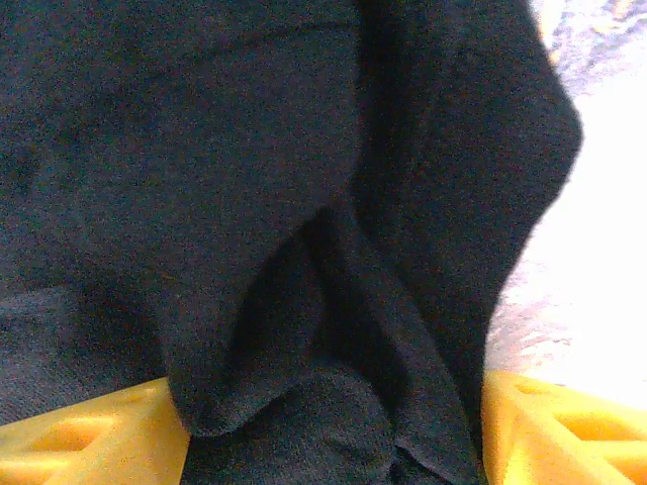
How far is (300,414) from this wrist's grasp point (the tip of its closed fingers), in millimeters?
18

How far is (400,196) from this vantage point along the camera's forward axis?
0.230 ft

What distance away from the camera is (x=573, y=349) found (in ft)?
0.282

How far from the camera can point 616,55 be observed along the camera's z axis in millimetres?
64

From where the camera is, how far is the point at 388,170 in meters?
0.069

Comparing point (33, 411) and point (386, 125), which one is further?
point (33, 411)

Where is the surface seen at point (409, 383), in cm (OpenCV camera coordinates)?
(1.6, 2.7, 7.5)

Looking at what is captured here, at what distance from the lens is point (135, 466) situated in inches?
2.71

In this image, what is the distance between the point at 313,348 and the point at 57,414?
4.9cm

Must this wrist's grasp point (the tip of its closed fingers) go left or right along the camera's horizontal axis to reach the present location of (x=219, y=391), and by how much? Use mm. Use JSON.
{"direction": "left", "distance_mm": 20}

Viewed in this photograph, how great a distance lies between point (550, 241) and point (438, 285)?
0.079 feet

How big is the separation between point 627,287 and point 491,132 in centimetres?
4.6

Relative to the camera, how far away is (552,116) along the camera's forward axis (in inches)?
2.48

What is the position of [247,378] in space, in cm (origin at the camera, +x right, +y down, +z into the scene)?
(-1.4, 2.5, 7.3)

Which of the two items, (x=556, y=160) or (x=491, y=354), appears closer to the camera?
(x=556, y=160)

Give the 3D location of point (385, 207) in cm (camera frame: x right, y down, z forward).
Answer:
(1.1, -0.6, 7.1)

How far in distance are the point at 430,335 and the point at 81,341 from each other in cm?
7.3

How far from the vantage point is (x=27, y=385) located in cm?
8.6

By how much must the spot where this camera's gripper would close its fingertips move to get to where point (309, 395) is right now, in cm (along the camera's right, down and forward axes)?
(-0.4, -0.6, -1.7)

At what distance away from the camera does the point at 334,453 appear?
2.99 inches

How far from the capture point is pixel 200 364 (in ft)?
0.222

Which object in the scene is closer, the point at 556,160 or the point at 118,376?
the point at 556,160

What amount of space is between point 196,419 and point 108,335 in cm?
2.9

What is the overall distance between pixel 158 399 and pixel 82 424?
13 millimetres
